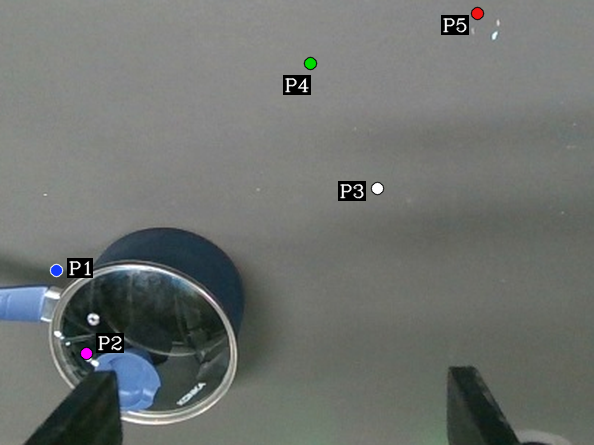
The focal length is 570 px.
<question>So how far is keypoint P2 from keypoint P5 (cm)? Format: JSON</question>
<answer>{"estimate_cm": 46.0}</answer>
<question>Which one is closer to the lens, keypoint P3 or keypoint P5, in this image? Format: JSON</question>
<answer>{"estimate": "keypoint P5"}</answer>
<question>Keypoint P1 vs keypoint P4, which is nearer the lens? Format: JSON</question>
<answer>{"estimate": "keypoint P4"}</answer>
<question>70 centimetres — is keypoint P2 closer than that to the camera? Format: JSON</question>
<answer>{"estimate": true}</answer>
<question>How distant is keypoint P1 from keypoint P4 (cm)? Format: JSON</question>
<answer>{"estimate_cm": 33.7}</answer>
